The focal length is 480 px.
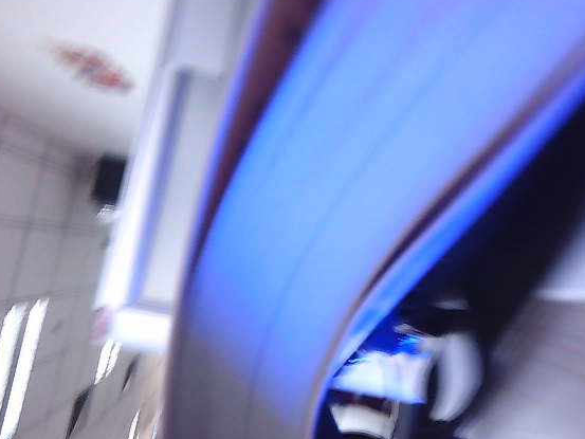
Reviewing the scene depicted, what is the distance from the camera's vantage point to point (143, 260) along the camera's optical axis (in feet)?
2.257

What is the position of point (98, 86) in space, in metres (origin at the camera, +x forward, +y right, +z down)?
(1.797, -0.703, -0.485)

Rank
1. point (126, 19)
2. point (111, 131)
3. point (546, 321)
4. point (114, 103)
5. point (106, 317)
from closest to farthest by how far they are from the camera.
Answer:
1. point (546, 321)
2. point (106, 317)
3. point (126, 19)
4. point (114, 103)
5. point (111, 131)

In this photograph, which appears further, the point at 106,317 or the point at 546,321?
the point at 106,317

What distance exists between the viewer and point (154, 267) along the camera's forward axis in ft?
2.280

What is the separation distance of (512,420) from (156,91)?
0.593 m

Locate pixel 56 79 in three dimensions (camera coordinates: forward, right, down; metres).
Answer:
(1.838, -0.873, -0.518)

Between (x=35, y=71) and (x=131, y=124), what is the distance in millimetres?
432

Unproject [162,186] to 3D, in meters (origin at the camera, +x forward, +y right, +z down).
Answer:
(0.700, -0.186, -0.047)

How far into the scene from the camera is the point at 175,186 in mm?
708

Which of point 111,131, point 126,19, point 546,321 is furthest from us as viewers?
point 111,131

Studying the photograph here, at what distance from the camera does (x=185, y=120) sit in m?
0.716

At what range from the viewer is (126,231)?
0.671 m

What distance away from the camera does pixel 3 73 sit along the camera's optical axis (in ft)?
6.280

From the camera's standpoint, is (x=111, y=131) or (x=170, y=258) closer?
(x=170, y=258)

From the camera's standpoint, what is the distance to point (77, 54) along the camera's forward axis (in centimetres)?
158.0

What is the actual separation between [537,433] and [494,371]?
0.065 meters

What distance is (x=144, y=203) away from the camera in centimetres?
67.7

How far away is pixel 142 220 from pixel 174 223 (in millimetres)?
46

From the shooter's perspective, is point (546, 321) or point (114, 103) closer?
point (546, 321)

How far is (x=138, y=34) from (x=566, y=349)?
4.364 feet

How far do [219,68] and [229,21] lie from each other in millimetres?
73

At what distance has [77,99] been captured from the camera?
2.012m
